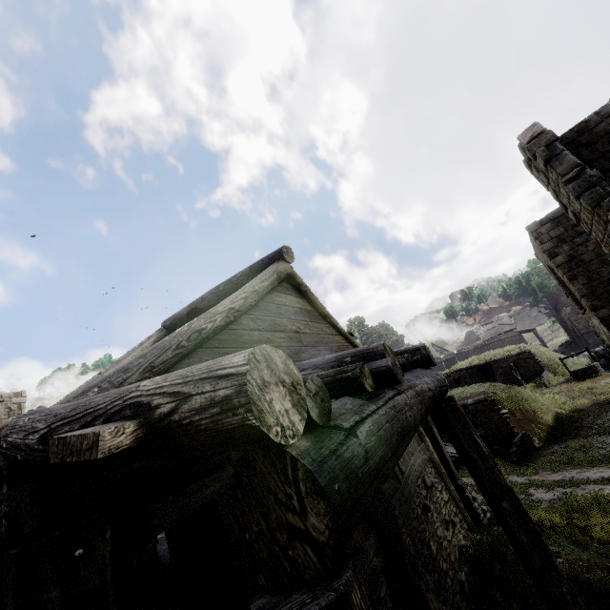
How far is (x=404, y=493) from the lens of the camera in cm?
664

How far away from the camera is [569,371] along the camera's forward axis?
2467 centimetres

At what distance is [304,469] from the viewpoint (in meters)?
1.26

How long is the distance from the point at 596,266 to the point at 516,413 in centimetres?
892

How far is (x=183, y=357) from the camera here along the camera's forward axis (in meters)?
3.89

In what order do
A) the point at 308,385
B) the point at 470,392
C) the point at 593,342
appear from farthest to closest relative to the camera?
the point at 593,342
the point at 470,392
the point at 308,385

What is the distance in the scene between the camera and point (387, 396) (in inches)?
100

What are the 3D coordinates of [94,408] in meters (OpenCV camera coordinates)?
(-1.24, 0.61, 1.80)

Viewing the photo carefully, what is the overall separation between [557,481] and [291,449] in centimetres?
1403

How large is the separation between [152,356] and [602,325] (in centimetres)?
1749

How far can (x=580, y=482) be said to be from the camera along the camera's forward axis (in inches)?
403

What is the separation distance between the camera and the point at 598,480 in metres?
10.2

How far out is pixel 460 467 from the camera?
15219 millimetres

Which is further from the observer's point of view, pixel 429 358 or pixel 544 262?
pixel 544 262

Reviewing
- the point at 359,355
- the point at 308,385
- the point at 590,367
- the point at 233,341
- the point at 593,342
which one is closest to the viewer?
the point at 308,385

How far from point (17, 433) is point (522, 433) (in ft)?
65.6

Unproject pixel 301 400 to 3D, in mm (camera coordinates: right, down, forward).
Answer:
(-16, 467, 1486)

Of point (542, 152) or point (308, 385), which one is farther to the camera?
point (542, 152)

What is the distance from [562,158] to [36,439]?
34.7 ft

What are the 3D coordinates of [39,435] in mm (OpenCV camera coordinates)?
(-1733, 849, 1991)

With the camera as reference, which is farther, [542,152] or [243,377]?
[542,152]

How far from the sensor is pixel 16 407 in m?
18.7

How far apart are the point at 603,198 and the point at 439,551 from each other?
8.33 m
